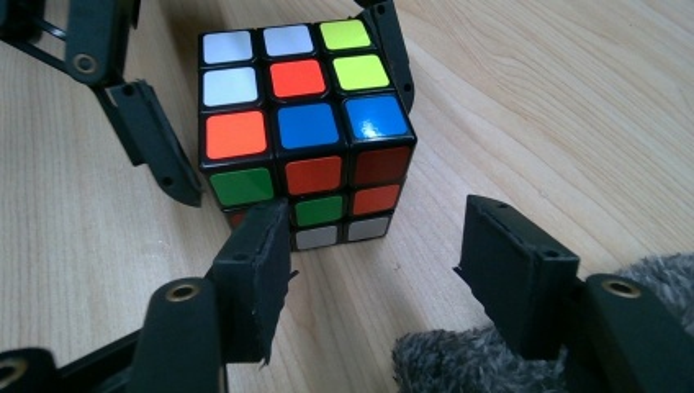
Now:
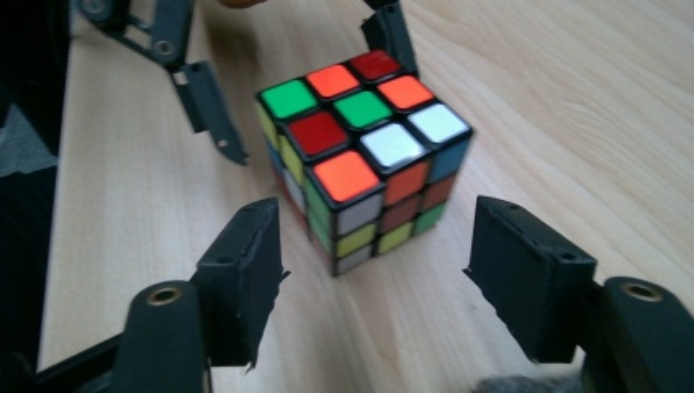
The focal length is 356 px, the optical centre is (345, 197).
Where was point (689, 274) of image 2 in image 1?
[612, 215]
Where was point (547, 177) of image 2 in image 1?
[476, 130]
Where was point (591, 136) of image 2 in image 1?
[520, 88]
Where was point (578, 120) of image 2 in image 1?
[507, 73]
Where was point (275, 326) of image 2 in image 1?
hidden
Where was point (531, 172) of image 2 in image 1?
[459, 126]
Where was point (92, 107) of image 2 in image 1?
out of view
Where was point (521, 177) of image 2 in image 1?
[449, 131]
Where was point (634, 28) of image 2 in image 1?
out of view
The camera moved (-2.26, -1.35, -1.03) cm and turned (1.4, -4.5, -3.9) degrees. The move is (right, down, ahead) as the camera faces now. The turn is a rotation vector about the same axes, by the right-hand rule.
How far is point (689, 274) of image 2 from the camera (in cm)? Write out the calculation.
Match in image 1: (612, 215)
Lens distortion: small
With the camera's turn undone = (612, 215) rotated by (-1.4, 4.5, 3.9) degrees = (657, 246)
Shift in x = 657 - 689 = -32 px
Pixels from centre = 657 - 345 = 312 px
Depth = (focal length · move right - pixels from centre · move ahead) / shift = (356 · (-2.26) - 312 · (-1.03)) / (-32) = (-804.56 - (-321.36)) / (-32) = -483.2 / (-32) = 15.1 cm
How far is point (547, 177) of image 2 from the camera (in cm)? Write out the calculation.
Match in image 1: (476, 130)
Lens distortion: small
With the camera's turn undone = (476, 130) rotated by (-1.4, 4.5, 3.9) degrees = (512, 147)
Shift in x = 512 - 547 = -35 px
Pixels from centre = 512 - 345 = 167 px
Depth = (focal length · move right - pixels from centre · move ahead) / shift = (356 · (-2.26) - 167 · (-1.03)) / (-35) = (-804.56 - (-172.01)) / (-35) = -632.55 / (-35) = 18.1 cm
